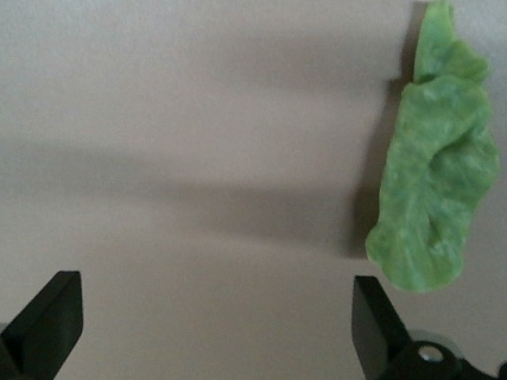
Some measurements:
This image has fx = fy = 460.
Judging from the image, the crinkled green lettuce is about 5.1 inches long.
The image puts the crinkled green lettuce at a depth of 9.9 inches.
